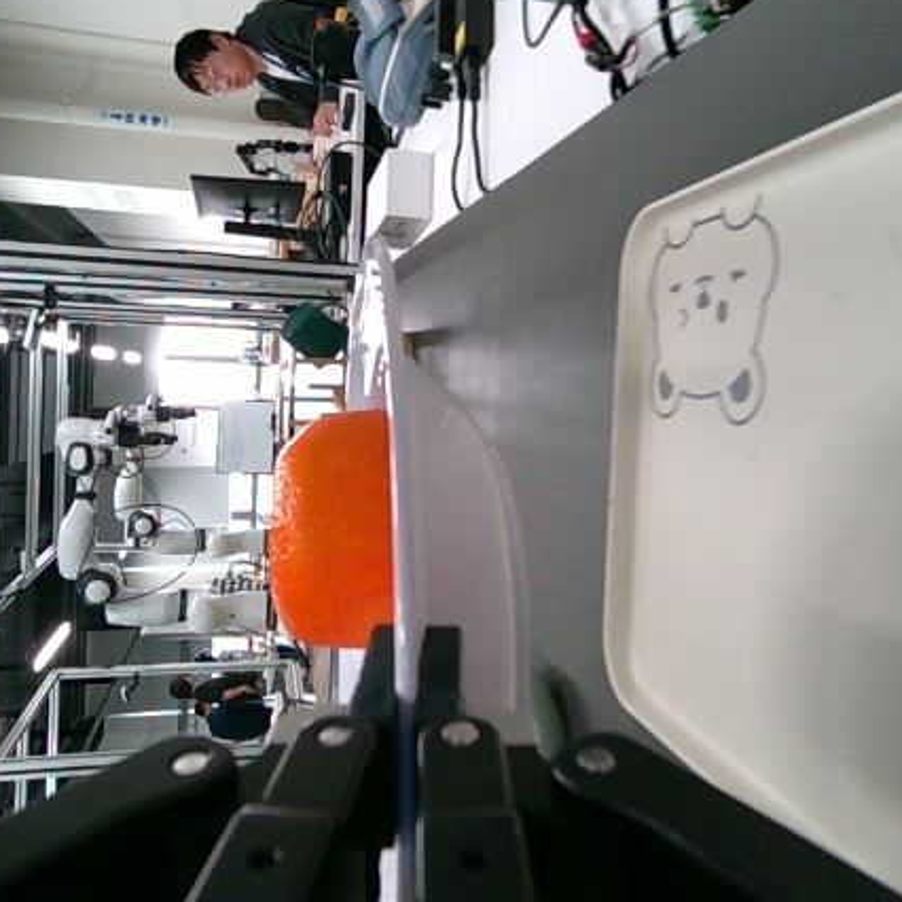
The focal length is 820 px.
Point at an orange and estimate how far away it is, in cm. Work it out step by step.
Position in the image: (333, 473)
Endpoints: (327, 415), (334, 646)
Apparent size = √((334 − 327)² + (646 − 415)²) = 231 px
Physical size ≈ 5.9 cm
Distance = focal length × physical size ÷ apparent size = 820 × 5.9 ÷ 231 = 20.9 cm
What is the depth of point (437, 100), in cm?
107.9
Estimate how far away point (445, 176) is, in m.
1.05
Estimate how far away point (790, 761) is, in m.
0.31
